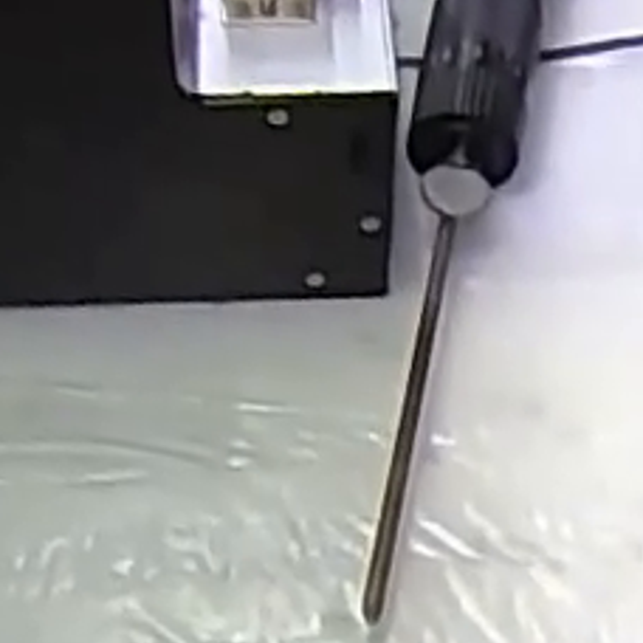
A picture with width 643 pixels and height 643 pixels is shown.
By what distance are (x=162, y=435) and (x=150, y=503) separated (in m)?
0.022

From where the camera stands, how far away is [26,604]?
389 millimetres

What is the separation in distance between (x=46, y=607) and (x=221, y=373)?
0.084 m

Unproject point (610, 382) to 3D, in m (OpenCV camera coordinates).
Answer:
(0.076, 0.016, 0.433)

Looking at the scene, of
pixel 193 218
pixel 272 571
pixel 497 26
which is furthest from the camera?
pixel 497 26

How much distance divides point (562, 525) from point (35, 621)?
5.17 inches

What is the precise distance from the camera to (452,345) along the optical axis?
443 millimetres

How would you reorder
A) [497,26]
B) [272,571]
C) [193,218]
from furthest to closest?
1. [497,26]
2. [193,218]
3. [272,571]

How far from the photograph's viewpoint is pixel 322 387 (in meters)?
0.435

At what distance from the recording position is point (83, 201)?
42.9cm

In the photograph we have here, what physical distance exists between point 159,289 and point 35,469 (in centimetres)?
6.6

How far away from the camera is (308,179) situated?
0.426 m

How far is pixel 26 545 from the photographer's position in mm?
402

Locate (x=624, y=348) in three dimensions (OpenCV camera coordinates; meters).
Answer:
(0.081, 0.007, 0.440)

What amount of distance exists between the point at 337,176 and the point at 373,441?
0.070 metres

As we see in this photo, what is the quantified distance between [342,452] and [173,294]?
0.072 m

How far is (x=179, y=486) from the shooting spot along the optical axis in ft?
1.356

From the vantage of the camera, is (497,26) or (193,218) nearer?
(193,218)

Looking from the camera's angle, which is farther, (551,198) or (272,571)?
(551,198)

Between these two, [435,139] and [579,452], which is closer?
[579,452]

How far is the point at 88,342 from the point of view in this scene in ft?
1.466

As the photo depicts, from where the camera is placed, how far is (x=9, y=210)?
42.8cm

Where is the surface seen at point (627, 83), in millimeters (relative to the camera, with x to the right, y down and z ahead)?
(97, -75, 518)
